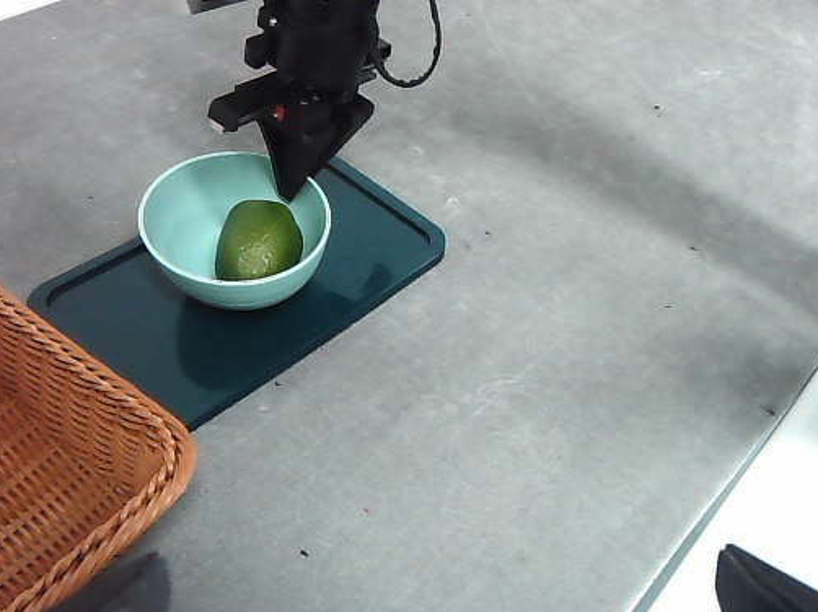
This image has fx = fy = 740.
Q1. How much is the distance from the teal bowl at x=184, y=204 to the basket at x=80, y=459? Reply in plain English.
A1. That's roughly 0.190 metres.

Q2. How wide does the teal bowl measure? Reply in plain English.
A2. Just about 0.119 metres.

